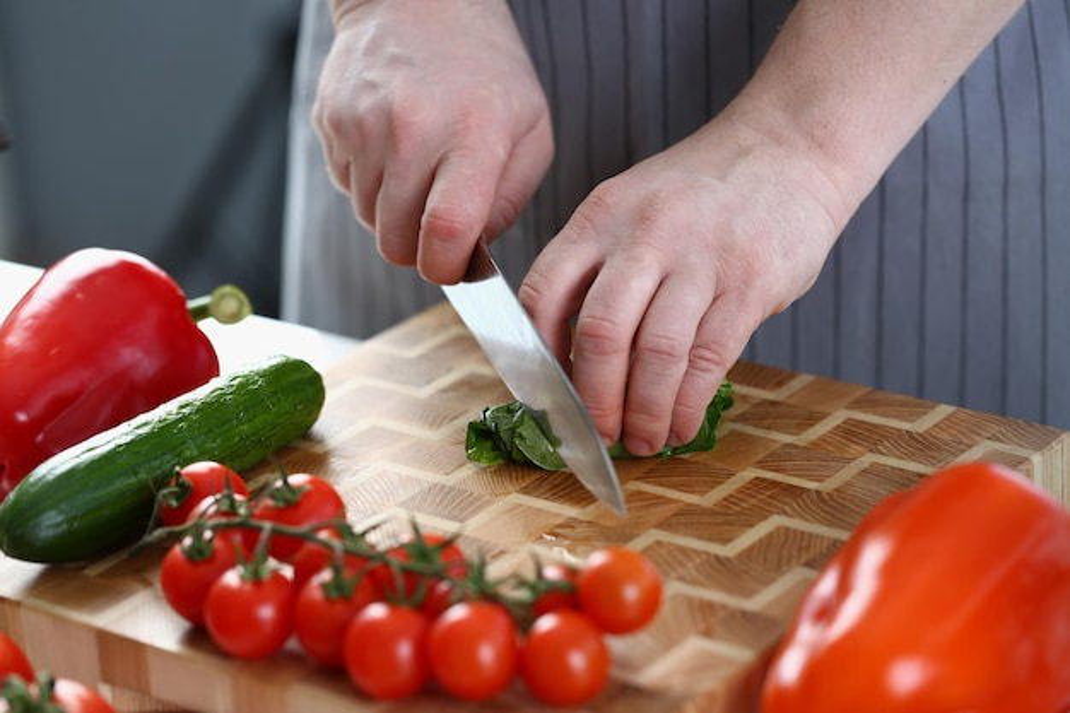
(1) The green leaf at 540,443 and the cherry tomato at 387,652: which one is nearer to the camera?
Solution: cherry tomato
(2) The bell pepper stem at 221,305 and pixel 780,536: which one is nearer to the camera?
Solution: pixel 780,536
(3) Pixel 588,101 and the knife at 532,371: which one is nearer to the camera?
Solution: knife at 532,371
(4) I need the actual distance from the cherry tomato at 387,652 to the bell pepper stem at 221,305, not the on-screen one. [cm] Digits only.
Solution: 33.2
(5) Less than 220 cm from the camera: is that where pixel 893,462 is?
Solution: Yes.
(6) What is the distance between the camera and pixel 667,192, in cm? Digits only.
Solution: 102.8
